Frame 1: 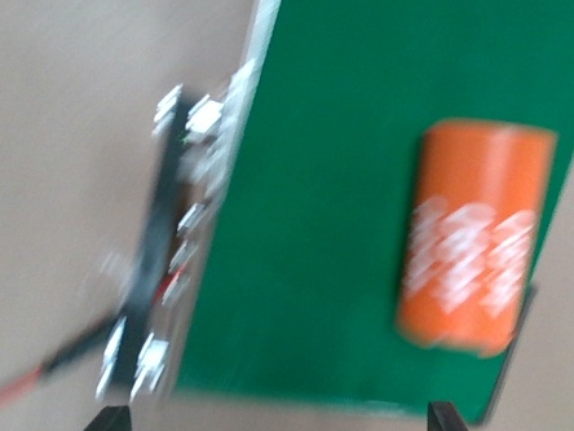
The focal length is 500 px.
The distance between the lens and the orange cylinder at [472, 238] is 0.190 meters.
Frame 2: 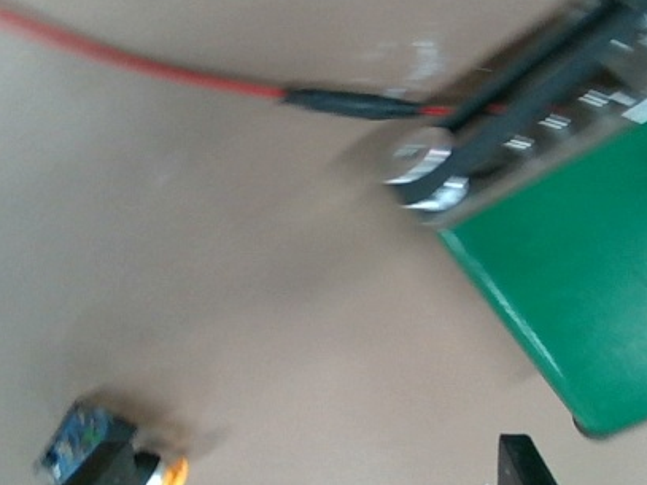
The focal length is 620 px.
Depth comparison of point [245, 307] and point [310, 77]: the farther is point [245, 307].
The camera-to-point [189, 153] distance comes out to 0.281 meters.
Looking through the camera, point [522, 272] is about 0.235 meters away.
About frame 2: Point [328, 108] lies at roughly 0.265 meters from the camera.
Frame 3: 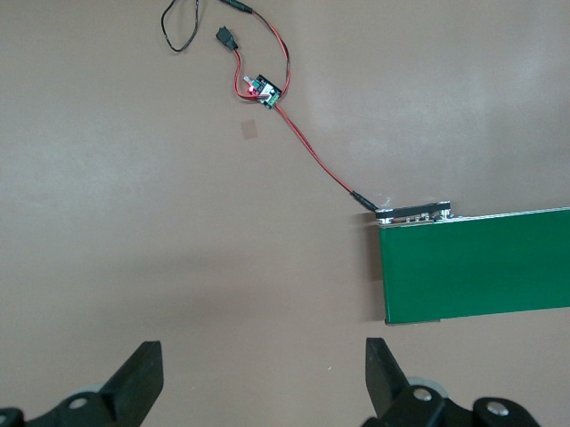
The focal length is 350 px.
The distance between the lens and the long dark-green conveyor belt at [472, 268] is 0.512 meters.
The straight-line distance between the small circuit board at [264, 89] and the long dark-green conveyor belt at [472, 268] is 0.424 meters.
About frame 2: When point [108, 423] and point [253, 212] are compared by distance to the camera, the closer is point [253, 212].
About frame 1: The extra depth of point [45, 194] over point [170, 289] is 0.038 meters.
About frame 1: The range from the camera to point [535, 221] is 0.217 meters.
